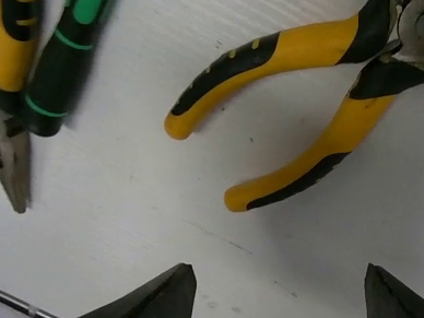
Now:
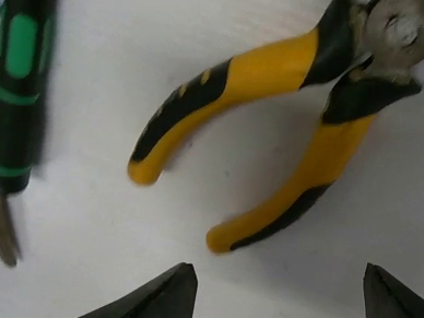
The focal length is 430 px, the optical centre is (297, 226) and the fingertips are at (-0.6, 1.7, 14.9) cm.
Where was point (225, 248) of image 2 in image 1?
[241, 207]
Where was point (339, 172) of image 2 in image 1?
[357, 144]
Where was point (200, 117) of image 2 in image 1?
[245, 79]
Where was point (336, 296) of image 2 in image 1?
[327, 268]
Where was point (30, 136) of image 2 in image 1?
[74, 83]
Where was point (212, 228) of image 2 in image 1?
[230, 188]
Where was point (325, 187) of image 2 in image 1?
[342, 155]
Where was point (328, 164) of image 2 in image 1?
[349, 135]
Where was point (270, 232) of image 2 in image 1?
[287, 194]
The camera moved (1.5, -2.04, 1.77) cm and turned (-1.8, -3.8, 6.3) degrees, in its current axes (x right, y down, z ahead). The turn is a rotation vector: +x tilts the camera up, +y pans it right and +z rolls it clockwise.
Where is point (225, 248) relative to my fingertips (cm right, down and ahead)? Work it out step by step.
In image 1: (241, 207)
Lens distortion: small
With the camera's turn undone = (241, 207) rotated by (1.8, 3.8, -6.3) degrees = (267, 198)
Shift in y = 198 − 248 = -50 px
Pixels from centre = 198 − 226 = -28 px
Depth = (focal length × move down − pixels from centre × move ahead) ÷ shift = (430 × (-2.04) − (-28) × 1.77) ÷ (-50) = (-877.2 − (-49.56)) ÷ (-50) = -827.64 ÷ (-50) = 16.6 cm
Right of the camera = (x − centre x) × depth ÷ focal length = (225 − 297) × 16.6 ÷ 430 = -2.8 cm
Down from the camera = (y − centre y) × depth ÷ focal length = (248 − 226) × 16.6 ÷ 430 = 0.8 cm
Offset = (right, down, depth) − fingertips = (-2.8, 0.8, 16.6) − (-0.6, 1.7, 14.9) = (-2.2, -0.9, 1.7) cm
Is that point where the fingertips would close? no
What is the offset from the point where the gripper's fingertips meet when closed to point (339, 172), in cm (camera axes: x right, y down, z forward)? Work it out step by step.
In image 1: (357, 144)
Lens distortion: small
With the camera's turn undone = (357, 144) rotated by (1.8, 3.8, -6.3) degrees = (377, 121)
Shift in y = 121 − 172 = -51 px
Pixels from centre = 121 − 226 = -105 px
Depth = (focal length × move down − pixels from centre × move ahead) ÷ shift = (430 × (-2.04) − (-105) × 1.77) ÷ (-51) = (-877.2 − (-185.85)) ÷ (-51) = -691.35 ÷ (-51) = 13.6 cm
Right of the camera = (x − centre x) × depth ÷ focal length = (339 − 297) × 13.6 ÷ 430 = 1.3 cm
Down from the camera = (y − centre y) × depth ÷ focal length = (172 − 226) × 13.6 ÷ 430 = -1.7 cm
Offset = (right, down, depth) − fingertips = (1.3, -1.7, 13.6) − (-0.6, 1.7, 14.9) = (1.9, -3.4, -1.3) cm
Is that point where the fingertips would close? no
